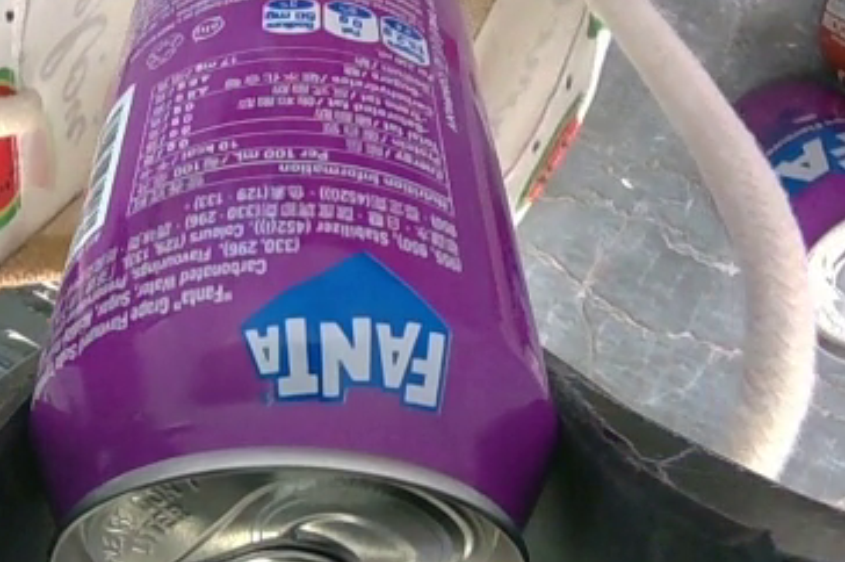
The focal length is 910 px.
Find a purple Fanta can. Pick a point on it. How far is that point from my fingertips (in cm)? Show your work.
Where the fingertips would meet: pixel (294, 368), depth ~ 14.9 cm
Purple Fanta can: pixel (293, 412), depth ~ 8.9 cm
Forward = object depth - fingertip depth = 8.9 - 14.9 = -6.0 cm
Right of the fingertips ~ 0.1 cm
Down from the fingertips ~ -0.2 cm
Distance = sqrt(forward**2 + right**2 + down**2) = sqrt((-6.0)**2 + 0.1**2 + (-0.2)**2) = 6.0 cm
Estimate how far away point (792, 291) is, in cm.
13.6
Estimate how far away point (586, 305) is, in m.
0.402
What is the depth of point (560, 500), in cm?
11.0
